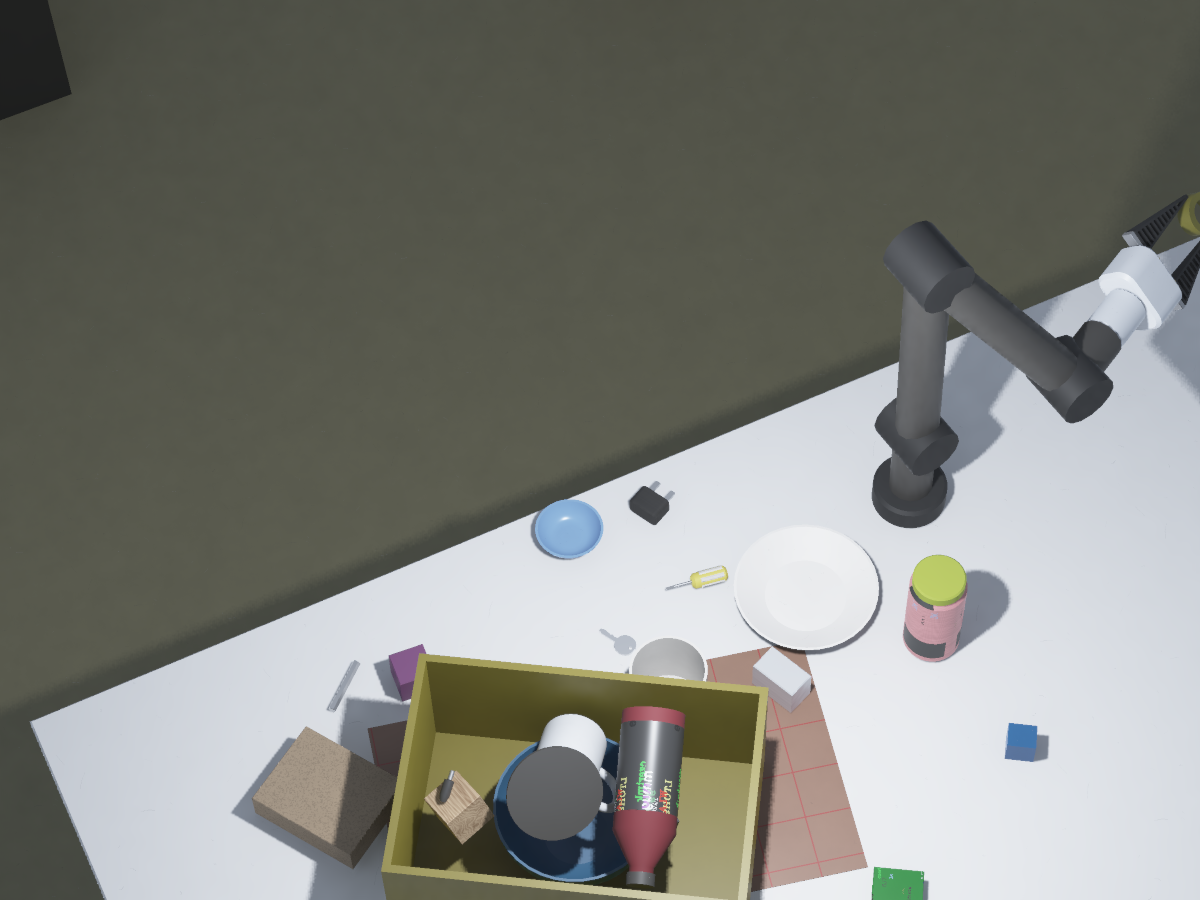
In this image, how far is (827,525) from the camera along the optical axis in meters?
3.604

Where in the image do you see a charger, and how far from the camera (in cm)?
(650, 503), 359.7 cm

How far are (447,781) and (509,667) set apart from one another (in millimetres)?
140

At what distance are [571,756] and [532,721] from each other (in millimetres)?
161

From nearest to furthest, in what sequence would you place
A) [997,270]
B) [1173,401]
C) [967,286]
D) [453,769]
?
[967,286] → [453,769] → [1173,401] → [997,270]

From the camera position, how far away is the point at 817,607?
11.610 feet

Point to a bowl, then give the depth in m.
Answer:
(569, 528), 3.604 m

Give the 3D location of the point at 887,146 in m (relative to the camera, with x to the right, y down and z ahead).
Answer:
(0.448, -0.473, 4.786)

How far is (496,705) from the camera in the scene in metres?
3.389

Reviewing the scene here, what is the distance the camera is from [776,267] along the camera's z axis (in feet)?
15.303

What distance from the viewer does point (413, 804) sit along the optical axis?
10.917ft

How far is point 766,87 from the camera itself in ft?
15.925

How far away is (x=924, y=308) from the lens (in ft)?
10.508

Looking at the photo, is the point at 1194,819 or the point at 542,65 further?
the point at 542,65

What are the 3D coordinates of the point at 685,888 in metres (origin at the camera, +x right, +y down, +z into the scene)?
(0.093, 0.479, 3.353)

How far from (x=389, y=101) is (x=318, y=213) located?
24.2 cm

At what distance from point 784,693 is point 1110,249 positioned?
1470 millimetres

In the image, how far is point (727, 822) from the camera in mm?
3395

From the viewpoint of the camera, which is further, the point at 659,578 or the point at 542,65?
the point at 542,65
